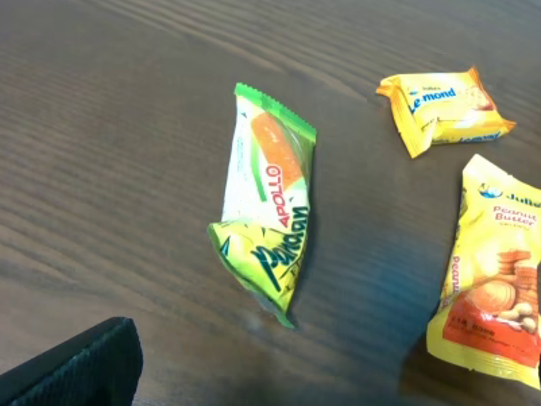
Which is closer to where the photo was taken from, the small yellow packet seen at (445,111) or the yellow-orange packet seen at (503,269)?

yellow-orange packet

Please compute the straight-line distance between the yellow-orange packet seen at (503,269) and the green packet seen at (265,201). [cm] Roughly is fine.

12

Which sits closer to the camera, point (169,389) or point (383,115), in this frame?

point (169,389)

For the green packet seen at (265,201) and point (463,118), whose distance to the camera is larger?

point (463,118)

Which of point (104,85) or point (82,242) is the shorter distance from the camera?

point (82,242)

